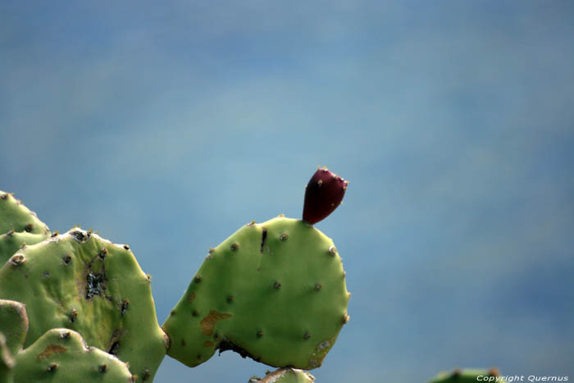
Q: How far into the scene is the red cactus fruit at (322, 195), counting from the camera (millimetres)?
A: The z-distance from the camera to the red cactus fruit at (322, 195) is 1029 mm.
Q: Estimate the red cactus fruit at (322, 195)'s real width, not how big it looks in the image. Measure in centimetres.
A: To fit around the red cactus fruit at (322, 195), the fingers should spread 3.7 cm.
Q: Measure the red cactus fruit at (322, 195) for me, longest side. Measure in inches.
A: In real life, the red cactus fruit at (322, 195) is about 2.2 in long.
